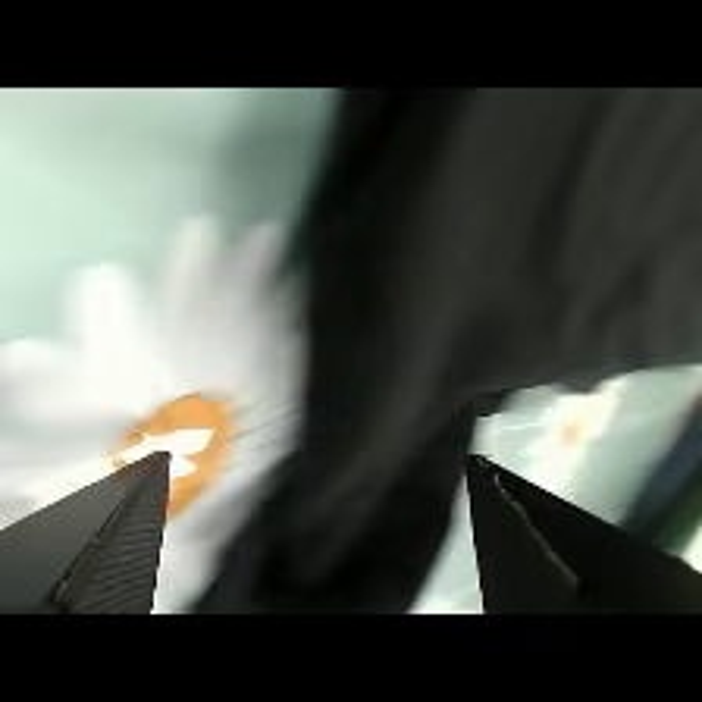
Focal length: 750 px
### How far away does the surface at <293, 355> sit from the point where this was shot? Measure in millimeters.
About 201 millimeters.

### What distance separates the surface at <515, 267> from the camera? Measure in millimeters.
I'd estimate 274 millimeters.

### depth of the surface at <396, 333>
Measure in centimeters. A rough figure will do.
The surface at <396, 333> sits about 23 centimeters away.

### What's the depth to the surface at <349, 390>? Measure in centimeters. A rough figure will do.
Roughly 23 centimeters from the viewpoint.

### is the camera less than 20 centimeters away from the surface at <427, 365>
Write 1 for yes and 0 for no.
0

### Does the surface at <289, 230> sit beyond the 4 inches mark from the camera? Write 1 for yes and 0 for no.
1

